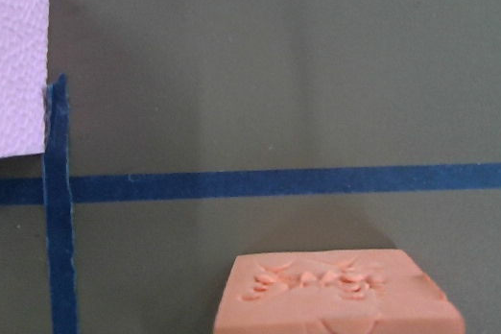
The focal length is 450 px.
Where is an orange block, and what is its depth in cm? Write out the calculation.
Pixel: (345, 306)
Opposite edges: (219, 307), (453, 307)
Apparent size = 453 - 219 = 234 px
True size: about 6.1 cm
Distance = focal length * true size / apparent size = 450 * 6.1 / 234 = 11.7 cm
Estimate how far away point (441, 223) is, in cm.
17.1
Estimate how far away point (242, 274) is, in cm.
14.4
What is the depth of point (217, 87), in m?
0.16
